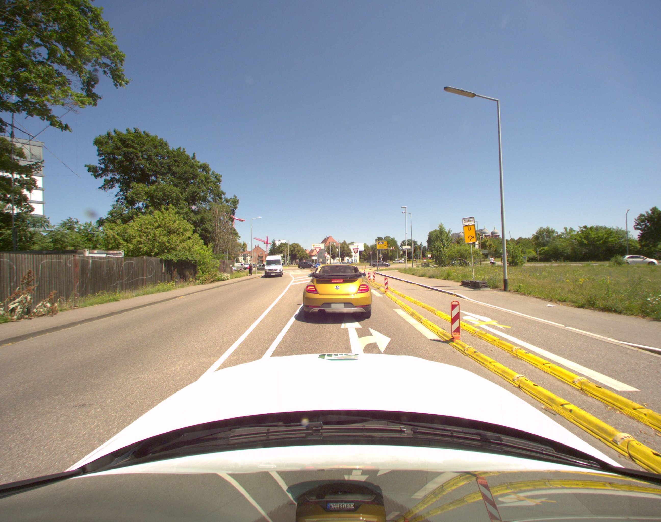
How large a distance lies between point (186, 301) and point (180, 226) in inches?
521

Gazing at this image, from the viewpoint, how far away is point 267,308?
27.5 feet

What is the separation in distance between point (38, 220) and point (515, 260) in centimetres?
5584

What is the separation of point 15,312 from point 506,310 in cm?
1506

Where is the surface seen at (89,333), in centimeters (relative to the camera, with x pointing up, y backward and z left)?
(-182, -616, 611)

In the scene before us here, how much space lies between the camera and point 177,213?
2388cm

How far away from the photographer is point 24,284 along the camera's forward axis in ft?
25.8

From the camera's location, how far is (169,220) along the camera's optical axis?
20.4 metres

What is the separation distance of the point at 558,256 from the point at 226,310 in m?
79.1

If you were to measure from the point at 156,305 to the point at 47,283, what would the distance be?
331cm

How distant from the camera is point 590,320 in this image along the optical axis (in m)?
5.88

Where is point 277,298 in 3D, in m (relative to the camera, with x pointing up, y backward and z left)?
(-1.66, -10.65, 2.50)

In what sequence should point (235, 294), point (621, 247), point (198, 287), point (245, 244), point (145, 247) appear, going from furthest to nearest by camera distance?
point (621, 247)
point (245, 244)
point (145, 247)
point (198, 287)
point (235, 294)

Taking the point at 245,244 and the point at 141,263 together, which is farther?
the point at 245,244

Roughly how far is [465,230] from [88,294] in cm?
1720

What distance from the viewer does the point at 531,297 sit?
912 cm

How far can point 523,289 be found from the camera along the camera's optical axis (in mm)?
9962

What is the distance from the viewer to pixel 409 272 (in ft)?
82.5

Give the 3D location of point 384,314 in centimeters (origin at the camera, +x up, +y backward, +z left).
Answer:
(-154, -696, -138)

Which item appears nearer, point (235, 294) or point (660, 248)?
point (235, 294)

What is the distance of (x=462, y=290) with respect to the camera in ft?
37.8

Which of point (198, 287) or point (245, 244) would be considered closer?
point (198, 287)

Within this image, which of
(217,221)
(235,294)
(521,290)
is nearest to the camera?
(521,290)
